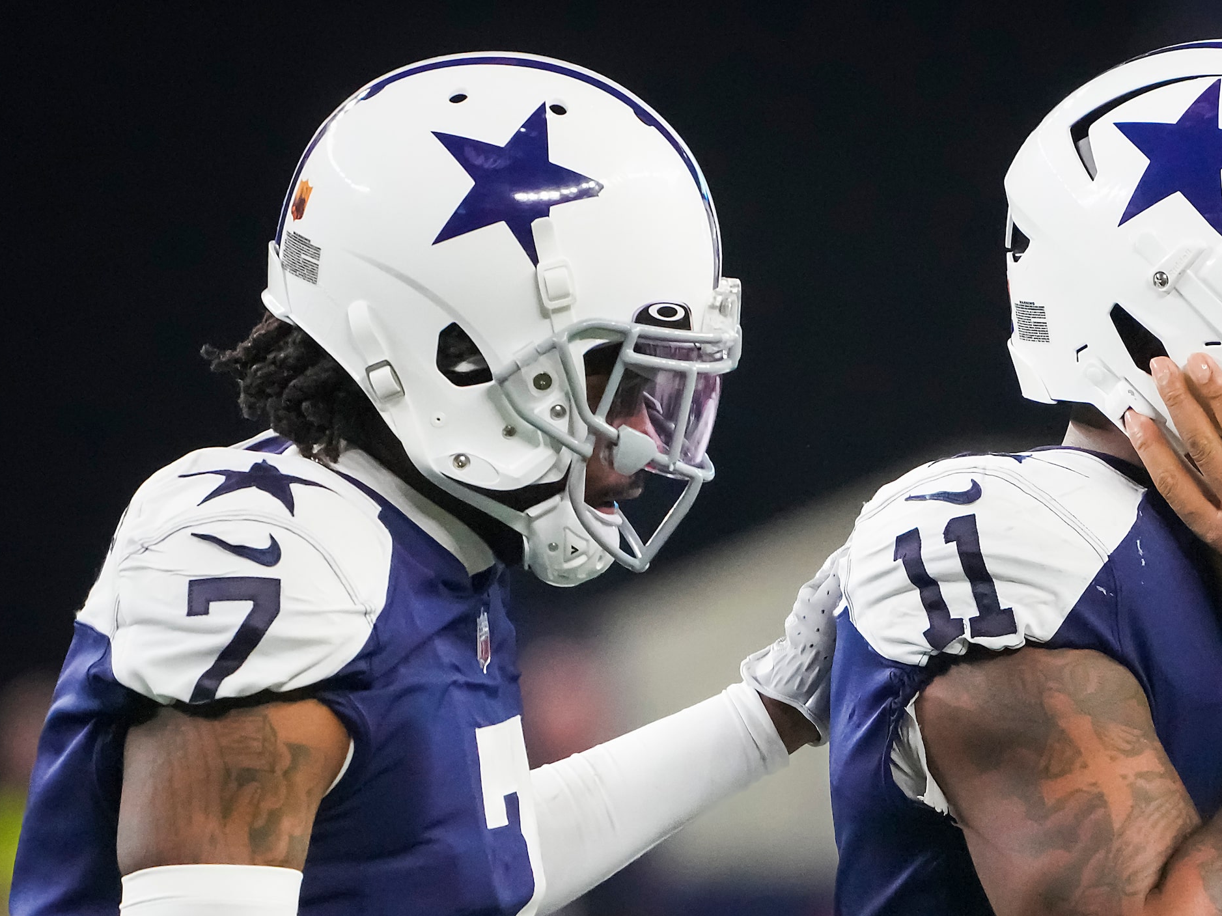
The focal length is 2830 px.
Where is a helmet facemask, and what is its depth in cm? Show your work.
Position in the image: (629, 409)
Opposite edges: (592, 538), (662, 303)
Span in pixels = sqrt((662 - 592)**2 + (538 - 303)**2) = 245 px
Physical span ~ 15.3 cm
Depth = focal length * physical span / span in pixels = 2830 * 15.3 / 245 = 176.7 cm
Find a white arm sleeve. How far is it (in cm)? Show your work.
Position in the image: (647, 787)
Opposite edges: (543, 853), (766, 711)
Span in pixels = sqrt((766 - 543)**2 + (853 - 711)**2) = 264 px
Physical span ~ 17.9 cm
Depth = focal length * physical span / span in pixels = 2830 * 17.9 / 264 = 191.9 cm
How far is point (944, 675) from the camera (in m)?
1.523
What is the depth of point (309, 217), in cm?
176.0
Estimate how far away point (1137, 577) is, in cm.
156.3
